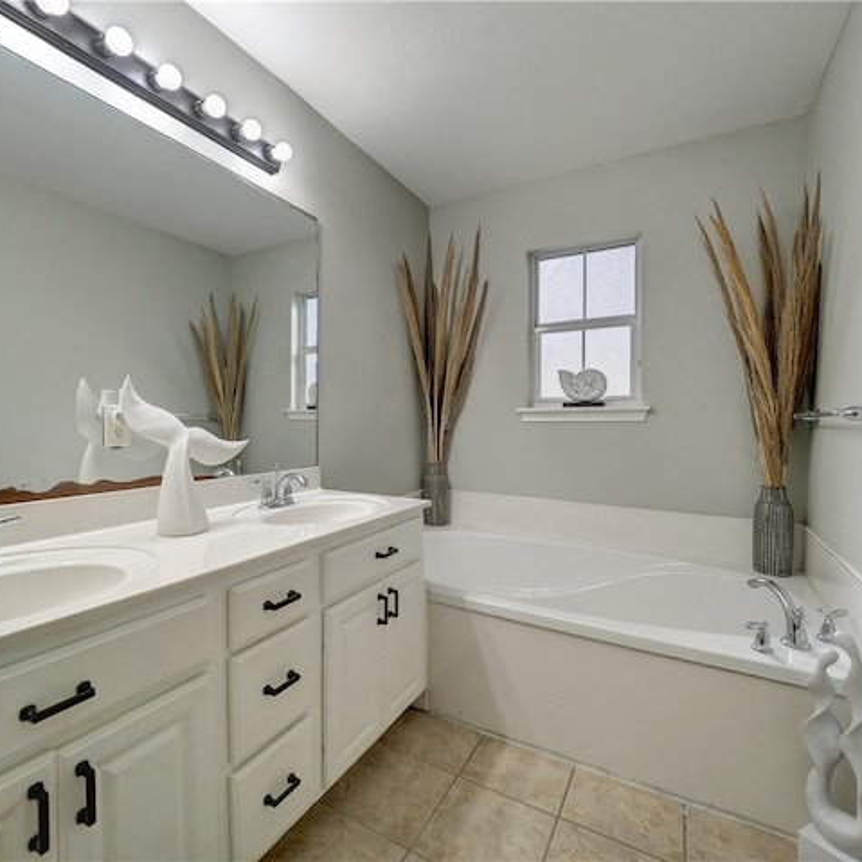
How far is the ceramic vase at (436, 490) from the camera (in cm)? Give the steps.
Edges: (435, 462), (438, 526)
True span ≈ 37.5 cm
Span in pixels = √((438 - 435)² + (526 - 462)²) = 64 px
Focal length ≈ 460 px
Distance = focal length · true span / span in pixels = 460 · 37.5 / 64 = 269.5 cm
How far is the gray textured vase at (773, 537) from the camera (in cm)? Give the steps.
Edges: (774, 487), (772, 576)
True span ≈ 36.7 cm
Span in pixels = √((774 - 772)² + (576 - 487)²) = 89 px
Distance = focal length · true span / span in pixels = 460 · 36.7 / 89 = 189.7 cm
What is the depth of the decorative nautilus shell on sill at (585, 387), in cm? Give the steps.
Edges: (558, 383), (607, 383)
True span ≈ 25.7 cm
Span in pixels = 607 - 558 = 49 px
Distance = focal length · true span / span in pixels = 460 · 25.7 / 49 = 241.3 cm
